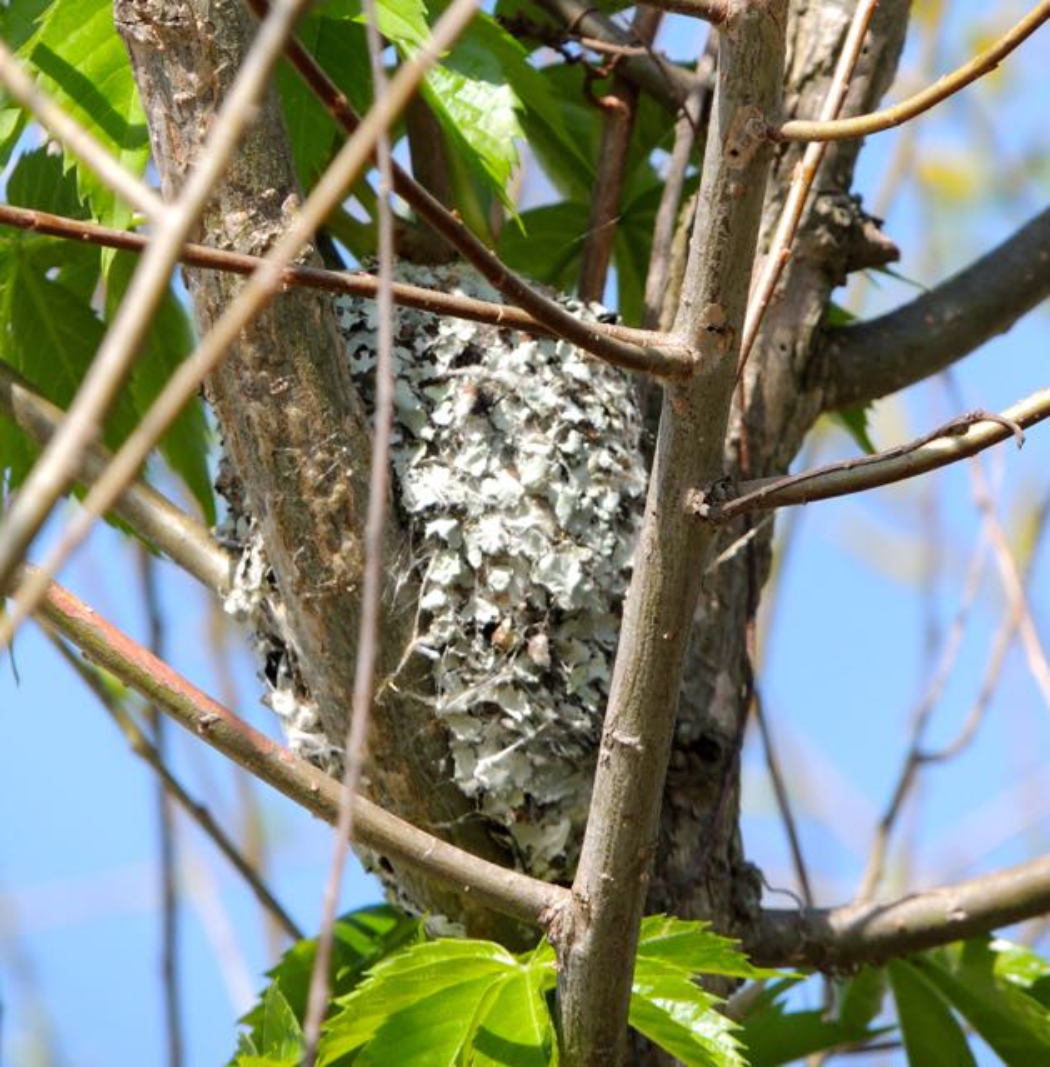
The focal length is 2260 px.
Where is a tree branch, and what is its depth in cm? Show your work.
Pixel: (294, 767)
Opposite edges: (24, 567), (544, 922)
Apparent size = sqrt((544 - 24)^2 + (922 - 567)^2) = 630 px
Physical size: about 9.0 cm
Depth = focal length * physical size / apparent size = 2260 * 9.0 / 630 = 32.3 cm
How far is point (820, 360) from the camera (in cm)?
43.0
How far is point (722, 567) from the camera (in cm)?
41.2
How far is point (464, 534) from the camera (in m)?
0.39
